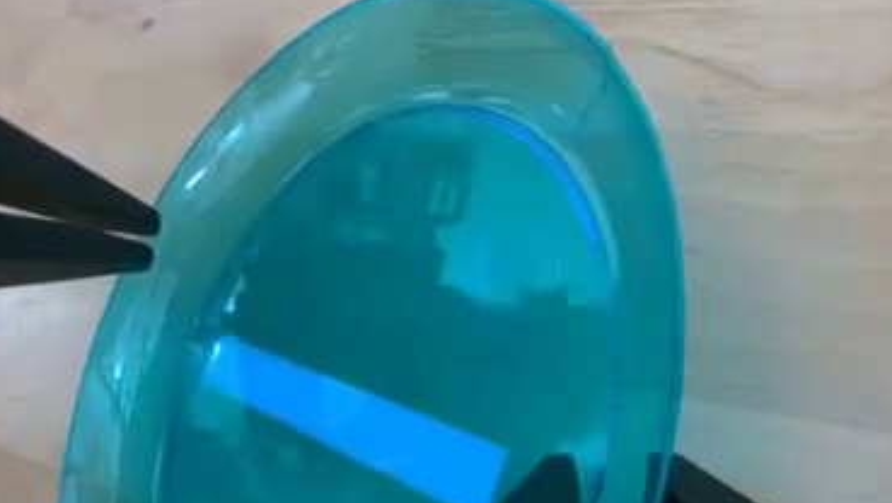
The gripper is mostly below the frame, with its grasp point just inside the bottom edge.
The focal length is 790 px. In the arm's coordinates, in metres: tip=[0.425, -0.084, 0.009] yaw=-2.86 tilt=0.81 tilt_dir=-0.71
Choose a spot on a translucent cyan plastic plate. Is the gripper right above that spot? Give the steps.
Translucent cyan plastic plate: at (392, 332)
Going straight down, the gripper lands at: (656, 499)
Offset right in the image ≈ -0.051 m
Offset up in the image ≈ 0.035 m
Image right, in the arm's axes = (cos(yaw), sin(yaw)) = (cos(-2.86), sin(-2.86)) = (-0.961, -0.278)
Image up, in the arm's axes = (-sin(yaw), cos(yaw)) = (0.278, -0.961)
Move = offset right · image right + offset up · image up = -0.051 · (-0.961, -0.278) + 0.035 · (0.278, -0.961) = (0.059, -0.019) m
Target = tip + move = (0.425, -0.084) + (0.059, -0.019) = (0.484, -0.103) m
Length of the move = √(0.059² + (-0.019)²) = 0.062 m
Lined up (within 0.02 m)? 0.062 ≥ 0.02, so no
